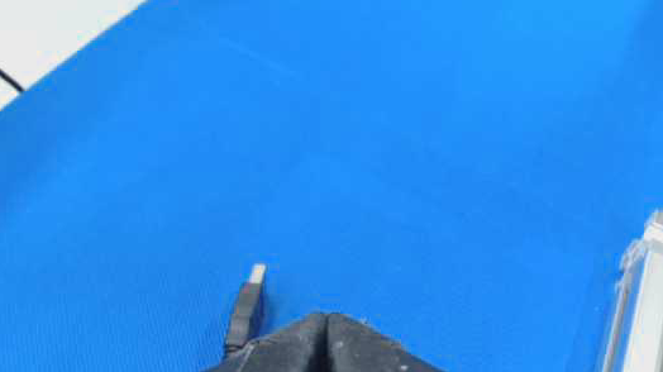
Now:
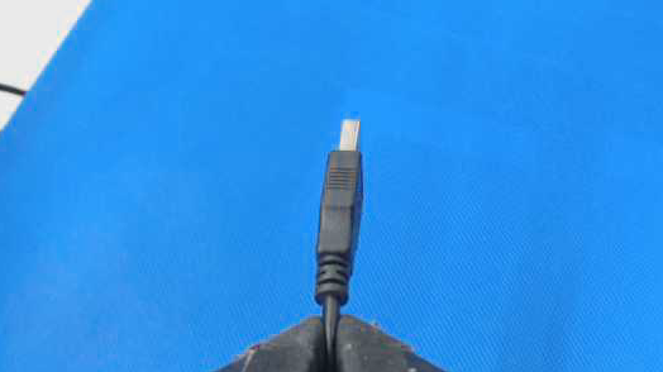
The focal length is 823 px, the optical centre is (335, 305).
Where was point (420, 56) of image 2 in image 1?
[375, 141]
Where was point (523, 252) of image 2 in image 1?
[434, 305]
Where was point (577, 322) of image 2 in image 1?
[470, 368]
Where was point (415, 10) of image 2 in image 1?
[377, 107]
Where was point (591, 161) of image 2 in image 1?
[502, 249]
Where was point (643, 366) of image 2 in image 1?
out of view
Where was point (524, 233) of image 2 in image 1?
[437, 291]
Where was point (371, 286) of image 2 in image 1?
[299, 303]
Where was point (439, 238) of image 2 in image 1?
[365, 279]
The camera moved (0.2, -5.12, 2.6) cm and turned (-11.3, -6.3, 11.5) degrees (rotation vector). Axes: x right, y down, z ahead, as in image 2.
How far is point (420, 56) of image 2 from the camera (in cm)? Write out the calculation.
Same point in image 1: (375, 141)
Lens distortion: small
Corrected for the turn = (375, 141) rotated by (11.3, 6.3, -11.5) degrees = (418, -53)
Disparity in y = -53 - 56 = -109 px
Pixels from centre = -53 - 305 = -358 px
Depth = (focal length * move down - pixels from centre * move ahead) / disparity = (823 * (-5.12) - (-358) * 2.6) / (-109) = (-4213.76 - (-930.8)) / (-109) = -3282.96 / (-109) = 30.1 cm
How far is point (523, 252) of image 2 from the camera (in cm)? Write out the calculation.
Same point in image 1: (434, 305)
Lens distortion: small
Corrected for the turn = (434, 305) rotated by (11.3, 6.3, -11.5) degrees = (512, 110)
Disparity in y = 110 - 252 = -142 px
Pixels from centre = 110 - 305 = -195 px
Depth = (focal length * move down - pixels from centre * move ahead) / disparity = (823 * (-5.12) - (-195) * 2.6) / (-142) = (-4213.76 - (-507)) / (-142) = -3706.76 / (-142) = 26.1 cm
